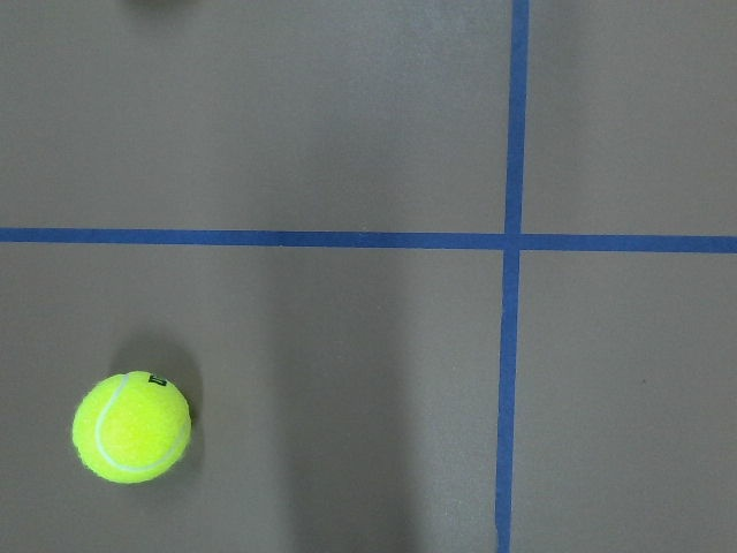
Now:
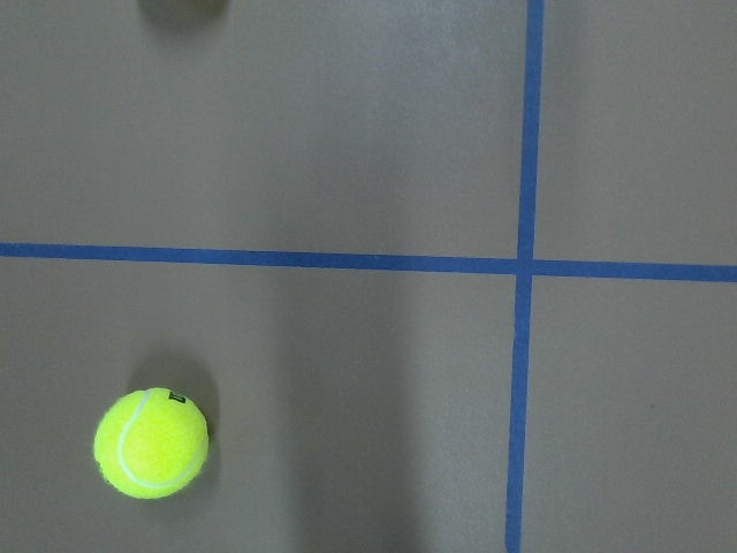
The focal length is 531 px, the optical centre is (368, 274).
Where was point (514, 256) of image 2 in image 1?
[501, 230]
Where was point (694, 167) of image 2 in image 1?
[684, 137]
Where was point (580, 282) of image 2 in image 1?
[569, 257]
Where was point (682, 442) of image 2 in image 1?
[673, 418]
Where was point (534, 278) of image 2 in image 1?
[522, 253]
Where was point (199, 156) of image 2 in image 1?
[178, 133]
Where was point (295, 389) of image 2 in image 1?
[280, 371]
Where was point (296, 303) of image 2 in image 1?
[279, 283]
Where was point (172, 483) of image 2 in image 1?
[153, 467]
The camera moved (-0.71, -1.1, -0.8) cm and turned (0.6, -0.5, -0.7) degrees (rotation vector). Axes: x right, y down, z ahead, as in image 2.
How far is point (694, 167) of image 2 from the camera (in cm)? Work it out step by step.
Same point in image 1: (684, 137)
Lens distortion: small
With the camera's turn undone = (684, 137) rotated by (-0.6, 0.5, 0.7) degrees = (691, 146)
Disparity in y = 146 - 167 = -21 px
Pixels from centre = 146 - 274 = -128 px
Depth = (focal length × move down - pixels from centre × move ahead) / disparity = (531 × (-1.1) - (-128) × (-0.8)) / (-21) = (-584.1 - 102.4) / (-21) = -686.5 / (-21) = 32.7 cm
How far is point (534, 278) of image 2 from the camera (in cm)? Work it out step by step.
Same point in image 1: (522, 253)
Lens distortion: small
With the camera's turn undone = (522, 253) rotated by (-0.6, 0.5, 0.7) degrees = (527, 260)
Disparity in y = 260 - 278 = -18 px
Pixels from centre = 260 - 274 = -14 px
Depth = (focal length × move down - pixels from centre × move ahead) / disparity = (531 × (-1.1) - (-14) × (-0.8)) / (-18) = (-584.1 - 11.2) / (-18) = -595.3 / (-18) = 33.1 cm
